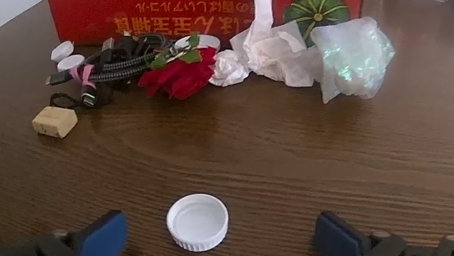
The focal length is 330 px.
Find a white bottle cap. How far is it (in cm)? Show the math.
Pixel: (198, 220)
Edges: (167, 222), (228, 222)
Size in pixels = 228 - 167 = 61 px
Real size ≈ 3.0 cm
Depth = focal length × real size / size in pixels = 330 × 3.0 / 61 = 16.2 cm
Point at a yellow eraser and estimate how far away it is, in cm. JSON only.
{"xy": [56, 122], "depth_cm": 22.5}
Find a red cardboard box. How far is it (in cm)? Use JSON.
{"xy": [103, 2], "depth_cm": 30.5}
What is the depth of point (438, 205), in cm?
16.6
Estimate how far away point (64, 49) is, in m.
0.323
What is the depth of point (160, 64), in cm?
23.1
